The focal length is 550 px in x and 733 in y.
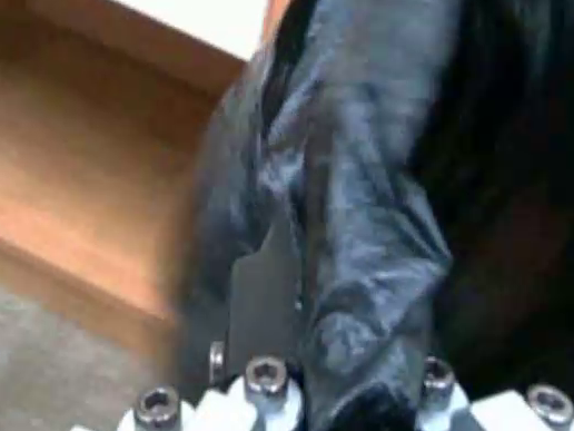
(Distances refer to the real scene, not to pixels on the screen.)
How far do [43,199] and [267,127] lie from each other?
0.459m

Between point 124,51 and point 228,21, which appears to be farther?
point 124,51

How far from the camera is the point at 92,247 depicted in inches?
20.18

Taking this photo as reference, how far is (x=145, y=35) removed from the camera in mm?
725

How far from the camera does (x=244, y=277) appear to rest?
115mm

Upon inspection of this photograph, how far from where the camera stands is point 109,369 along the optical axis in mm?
519

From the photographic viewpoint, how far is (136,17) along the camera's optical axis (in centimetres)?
71.8

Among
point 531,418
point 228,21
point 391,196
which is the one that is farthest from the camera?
point 228,21

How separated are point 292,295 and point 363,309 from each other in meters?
0.018

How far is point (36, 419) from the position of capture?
468 mm

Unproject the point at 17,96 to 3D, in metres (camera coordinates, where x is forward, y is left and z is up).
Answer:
(0.620, 0.312, 0.103)

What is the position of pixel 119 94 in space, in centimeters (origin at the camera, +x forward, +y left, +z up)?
(67.4, 20.8, 11.3)

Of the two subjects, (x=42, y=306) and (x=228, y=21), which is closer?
(x=228, y=21)

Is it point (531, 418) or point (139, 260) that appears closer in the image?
point (531, 418)

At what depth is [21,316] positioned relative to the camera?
0.527m

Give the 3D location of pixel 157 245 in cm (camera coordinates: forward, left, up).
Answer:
(53.6, 12.9, -2.3)

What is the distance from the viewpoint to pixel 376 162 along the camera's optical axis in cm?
10.9

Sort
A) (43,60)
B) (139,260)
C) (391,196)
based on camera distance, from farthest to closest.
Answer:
1. (43,60)
2. (139,260)
3. (391,196)

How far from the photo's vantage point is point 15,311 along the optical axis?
0.528 m

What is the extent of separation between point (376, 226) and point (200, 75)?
0.653 m

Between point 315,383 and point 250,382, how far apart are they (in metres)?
0.011

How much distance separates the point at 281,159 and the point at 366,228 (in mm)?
33

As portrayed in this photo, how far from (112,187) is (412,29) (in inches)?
19.56
